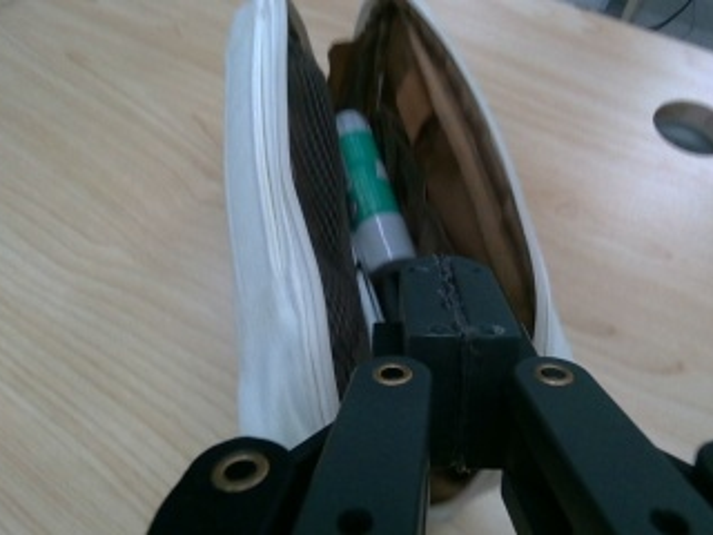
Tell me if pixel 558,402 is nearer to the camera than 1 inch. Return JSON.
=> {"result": false}
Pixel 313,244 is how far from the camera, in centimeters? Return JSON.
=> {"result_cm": 12.1}
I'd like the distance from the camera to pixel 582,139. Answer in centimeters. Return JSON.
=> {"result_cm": 28.4}
